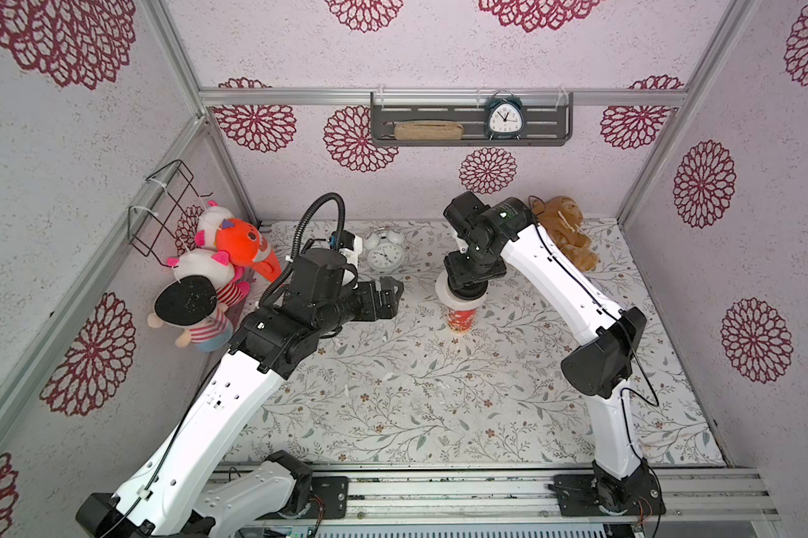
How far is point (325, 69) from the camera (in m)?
0.913
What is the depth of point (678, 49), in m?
0.883
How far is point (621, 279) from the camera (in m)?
1.102
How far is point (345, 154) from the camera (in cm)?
109.9
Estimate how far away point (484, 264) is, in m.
0.686
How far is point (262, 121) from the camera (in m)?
1.013
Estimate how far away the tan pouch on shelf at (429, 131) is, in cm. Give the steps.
Edge pixels: (394, 131), (464, 131)
Physical span ≈ 16.3 cm
Apparent span = 464 − 394 = 70 px
Focal length ≈ 390 px
Distance = focal length × physical span / apparent span = 390 × 16.3 / 70 = 90.8 cm
